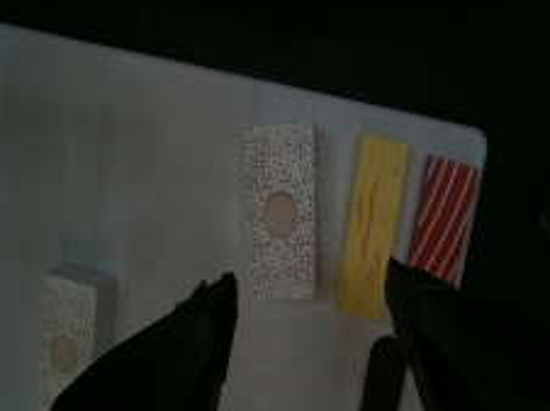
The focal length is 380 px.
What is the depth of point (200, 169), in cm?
22.4
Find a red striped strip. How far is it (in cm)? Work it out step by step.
Pixel: (449, 190)
Edge pixels: (419, 214), (465, 223)
Apparent span = √((465 - 419)² + (223 - 214)²) = 47 px
Physical span ≈ 2.3 cm
Distance from the camera = focal length × physical span / apparent span = 380 × 2.3 / 47 = 18.6 cm
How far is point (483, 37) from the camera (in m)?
0.197
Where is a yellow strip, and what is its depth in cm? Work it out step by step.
Pixel: (380, 164)
Edge pixels: (350, 223), (393, 230)
Apparent span = √((393 - 350)² + (230 - 223)²) = 44 px
Physical span ≈ 2.3 cm
Distance from the camera = focal length × physical span / apparent span = 380 × 2.3 / 44 = 19.9 cm
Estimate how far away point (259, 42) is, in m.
0.213
